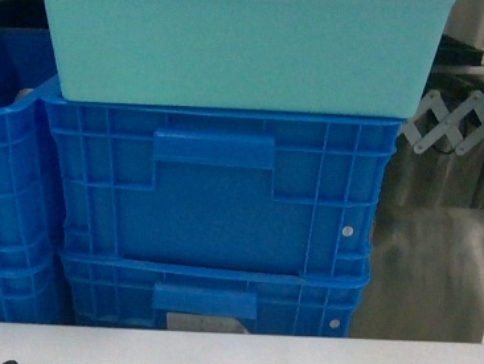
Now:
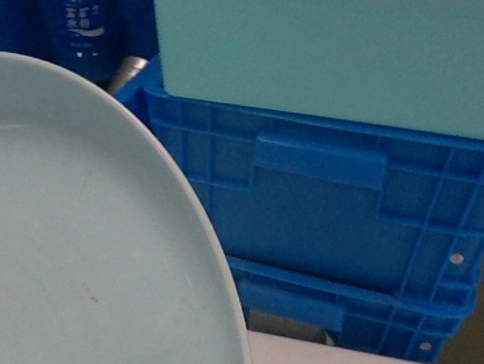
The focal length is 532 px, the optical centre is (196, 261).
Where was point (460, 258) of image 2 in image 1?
[351, 230]
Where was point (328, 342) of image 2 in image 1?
[245, 331]
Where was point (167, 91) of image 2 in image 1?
[65, 98]
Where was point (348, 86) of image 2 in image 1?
[231, 76]
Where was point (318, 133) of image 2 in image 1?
[210, 123]
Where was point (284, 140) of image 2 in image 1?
[181, 133]
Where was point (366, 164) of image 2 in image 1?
[257, 147]
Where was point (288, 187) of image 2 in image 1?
[190, 180]
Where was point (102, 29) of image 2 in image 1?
out of view
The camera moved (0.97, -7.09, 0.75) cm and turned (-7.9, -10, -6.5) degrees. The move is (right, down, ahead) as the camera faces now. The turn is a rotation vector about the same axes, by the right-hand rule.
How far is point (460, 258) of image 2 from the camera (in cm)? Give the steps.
In image 1: (351, 230)
Lens distortion: small
Corrected for the turn = (351, 230) rotated by (7.9, 10, 6.5) degrees = (469, 175)
Parallax in y = 175 − 258 = -83 px
Pixels from centre = 175 − 261 = -86 px
Depth = (focal length × move down − pixels from centre × move ahead) ÷ parallax = (532 × (-7.09) − (-86) × 0.75) ÷ (-83) = (-3771.88 − (-64.5)) ÷ (-83) = -3707.38 ÷ (-83) = 44.7 cm
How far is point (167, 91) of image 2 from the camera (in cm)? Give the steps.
In image 1: (65, 98)
Lens distortion: small
Corrected for the turn = (65, 98) rotated by (7.9, 10, 6.5) degrees = (180, 10)
Parallax in y = 10 − 91 = -81 px
Pixels from centre = 10 − 261 = -251 px
Depth = (focal length × move down − pixels from centre × move ahead) ÷ parallax = (532 × (-7.09) − (-251) × 0.75) ÷ (-81) = (-3771.88 − (-188.25)) ÷ (-81) = -3583.63 ÷ (-81) = 44.2 cm
